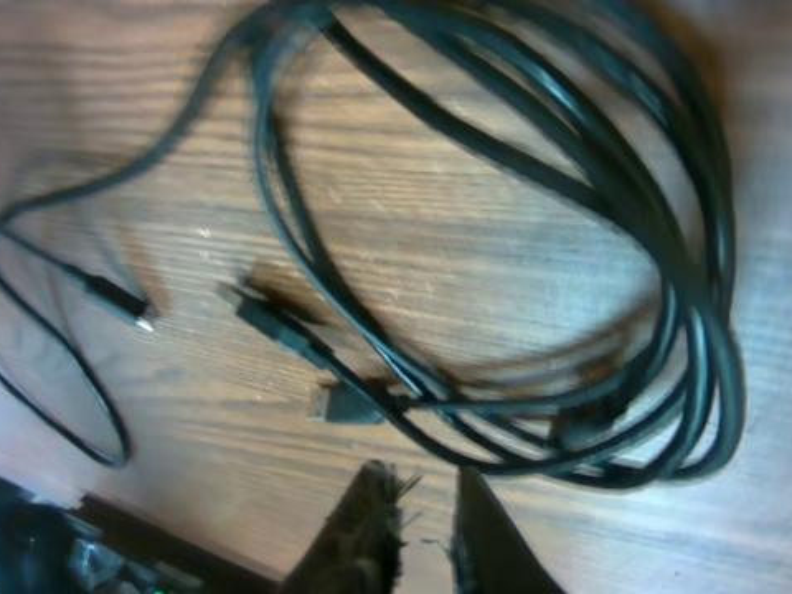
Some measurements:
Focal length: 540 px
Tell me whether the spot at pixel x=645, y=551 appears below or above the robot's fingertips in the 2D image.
Below

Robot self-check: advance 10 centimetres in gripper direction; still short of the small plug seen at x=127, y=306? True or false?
True

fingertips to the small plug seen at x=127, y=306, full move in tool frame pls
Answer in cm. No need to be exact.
Left 13 centimetres / down 3 centimetres / forward 13 centimetres

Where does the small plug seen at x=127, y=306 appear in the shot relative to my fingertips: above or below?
Above

